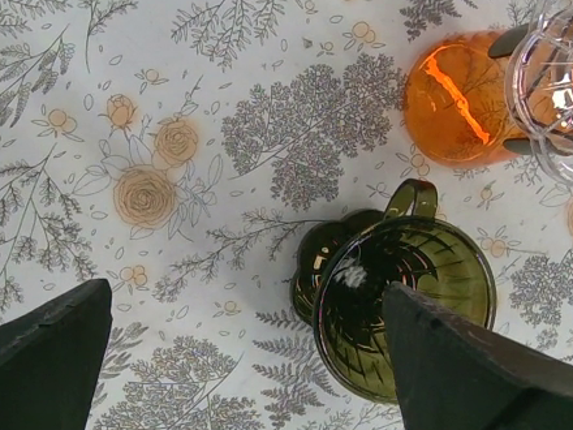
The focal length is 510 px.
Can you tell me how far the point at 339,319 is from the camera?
32.3 cm

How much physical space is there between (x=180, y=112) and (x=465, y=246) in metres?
0.189

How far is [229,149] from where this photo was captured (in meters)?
0.331

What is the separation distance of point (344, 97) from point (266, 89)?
0.053 meters

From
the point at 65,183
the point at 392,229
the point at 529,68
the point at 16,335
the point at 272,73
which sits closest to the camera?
the point at 16,335

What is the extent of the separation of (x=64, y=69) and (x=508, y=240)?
32.7 cm

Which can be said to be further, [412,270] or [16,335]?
[412,270]

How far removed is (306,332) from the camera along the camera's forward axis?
1.172 ft

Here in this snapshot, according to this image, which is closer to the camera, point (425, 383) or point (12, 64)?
point (425, 383)

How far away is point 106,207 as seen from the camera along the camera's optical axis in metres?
0.318

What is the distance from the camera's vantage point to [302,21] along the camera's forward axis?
0.332m

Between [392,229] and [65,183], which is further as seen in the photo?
[65,183]

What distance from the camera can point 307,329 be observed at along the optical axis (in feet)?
1.171

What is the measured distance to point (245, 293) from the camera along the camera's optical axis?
0.344m

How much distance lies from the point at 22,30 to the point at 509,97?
0.271 meters

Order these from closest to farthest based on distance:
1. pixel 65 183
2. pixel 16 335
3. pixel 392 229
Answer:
pixel 16 335
pixel 392 229
pixel 65 183

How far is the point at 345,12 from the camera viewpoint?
33.7 centimetres

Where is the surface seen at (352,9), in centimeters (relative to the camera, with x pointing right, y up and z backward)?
(4.2, 13.4, -33.8)

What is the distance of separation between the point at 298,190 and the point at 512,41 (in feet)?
0.493

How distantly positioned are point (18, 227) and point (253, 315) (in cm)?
16.3

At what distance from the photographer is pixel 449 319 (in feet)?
0.368

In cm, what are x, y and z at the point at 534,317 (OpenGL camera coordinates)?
(18.8, -7.8, -39.5)

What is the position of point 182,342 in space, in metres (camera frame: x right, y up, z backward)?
(-0.070, -0.086, -0.339)
